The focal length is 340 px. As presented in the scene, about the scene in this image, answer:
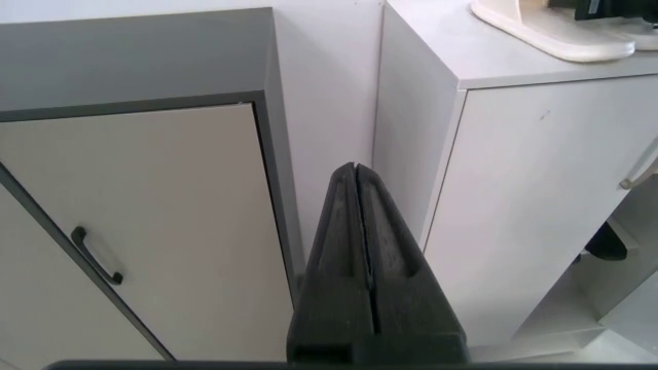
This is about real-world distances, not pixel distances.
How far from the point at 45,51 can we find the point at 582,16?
1.884ft

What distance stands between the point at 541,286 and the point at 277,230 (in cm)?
43.9

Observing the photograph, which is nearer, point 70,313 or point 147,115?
point 147,115

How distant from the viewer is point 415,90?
0.391 m

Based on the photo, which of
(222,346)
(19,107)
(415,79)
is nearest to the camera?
(19,107)

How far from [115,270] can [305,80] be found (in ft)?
1.282

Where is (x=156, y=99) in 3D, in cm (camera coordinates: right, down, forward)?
(-14.6, -7.7, 27.9)

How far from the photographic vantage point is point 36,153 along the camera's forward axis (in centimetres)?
29.5

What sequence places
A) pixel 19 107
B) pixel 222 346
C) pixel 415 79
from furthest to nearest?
pixel 222 346
pixel 415 79
pixel 19 107

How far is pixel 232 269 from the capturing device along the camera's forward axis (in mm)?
437

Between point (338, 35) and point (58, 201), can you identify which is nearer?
point (58, 201)

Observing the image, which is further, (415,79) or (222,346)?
(222,346)

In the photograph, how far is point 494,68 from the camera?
0.982ft

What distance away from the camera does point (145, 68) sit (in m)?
0.319

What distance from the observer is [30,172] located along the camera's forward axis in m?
0.306

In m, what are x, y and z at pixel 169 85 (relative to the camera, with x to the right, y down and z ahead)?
(-0.142, -0.093, 0.294)

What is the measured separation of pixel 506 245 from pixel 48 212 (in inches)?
21.19

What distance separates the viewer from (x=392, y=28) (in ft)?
1.520

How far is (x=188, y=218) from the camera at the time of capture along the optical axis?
14.51 inches

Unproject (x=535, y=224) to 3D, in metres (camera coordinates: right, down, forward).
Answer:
(0.260, 0.043, 0.421)

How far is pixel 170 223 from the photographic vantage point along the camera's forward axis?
37.1 cm

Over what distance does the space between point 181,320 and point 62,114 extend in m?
0.347
